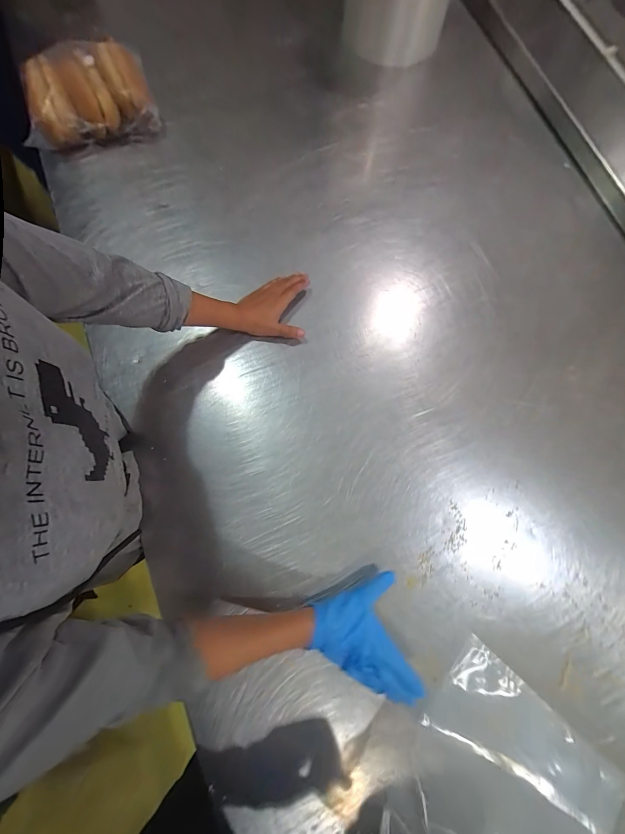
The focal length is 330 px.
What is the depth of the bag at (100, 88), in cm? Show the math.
Opposite edges: (24, 95), (151, 95)
Real size ~ 24.9 cm
Size in pixels = 151 - 24 = 127 px
Distance = focal length * real size / size in pixels = 330 * 24.9 / 127 = 64.7 cm
